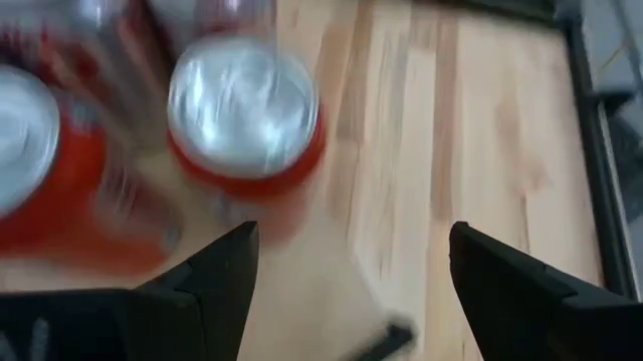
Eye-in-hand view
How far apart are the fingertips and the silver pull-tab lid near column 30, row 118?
Roughly 11.2 centimetres.
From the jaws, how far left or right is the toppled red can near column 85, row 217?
10.0 centimetres to the left.
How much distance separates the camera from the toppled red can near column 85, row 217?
Roughly 12.0 centimetres.
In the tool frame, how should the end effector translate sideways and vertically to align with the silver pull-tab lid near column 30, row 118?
10.5 centimetres to the left, 3.8 centimetres up.
